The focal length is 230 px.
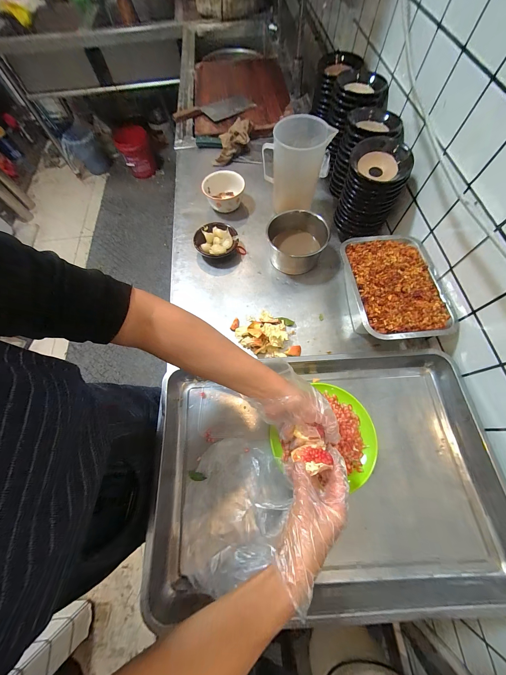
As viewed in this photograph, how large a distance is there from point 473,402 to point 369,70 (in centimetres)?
82.8

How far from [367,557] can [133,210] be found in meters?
2.35

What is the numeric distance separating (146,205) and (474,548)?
243.1 centimetres

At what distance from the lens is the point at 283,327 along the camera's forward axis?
1.790 feet

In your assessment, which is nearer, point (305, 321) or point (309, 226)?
point (305, 321)

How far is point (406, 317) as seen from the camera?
454 millimetres

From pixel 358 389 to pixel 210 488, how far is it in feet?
1.16

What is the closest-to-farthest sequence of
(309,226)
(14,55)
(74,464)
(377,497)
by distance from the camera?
(74,464) → (377,497) → (309,226) → (14,55)

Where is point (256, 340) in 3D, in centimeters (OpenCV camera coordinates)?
(0.7, 0.7, 53.6)

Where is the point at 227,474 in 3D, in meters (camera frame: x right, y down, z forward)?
(-0.049, 0.258, 0.437)

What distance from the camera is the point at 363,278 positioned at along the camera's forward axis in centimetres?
49.4

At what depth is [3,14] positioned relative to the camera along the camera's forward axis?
1.34 metres

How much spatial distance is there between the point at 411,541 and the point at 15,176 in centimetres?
298.7

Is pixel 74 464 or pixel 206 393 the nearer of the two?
pixel 74 464

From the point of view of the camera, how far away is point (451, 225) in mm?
545

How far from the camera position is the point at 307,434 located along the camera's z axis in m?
0.35

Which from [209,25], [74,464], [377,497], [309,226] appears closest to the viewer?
[74,464]

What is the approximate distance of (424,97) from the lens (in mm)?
467

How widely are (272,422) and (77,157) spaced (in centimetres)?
260.6

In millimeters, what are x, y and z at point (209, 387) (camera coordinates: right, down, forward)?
(-96, 109, 506)

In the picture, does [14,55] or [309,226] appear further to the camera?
[14,55]

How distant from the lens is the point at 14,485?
0.18 meters

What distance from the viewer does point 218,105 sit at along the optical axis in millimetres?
906
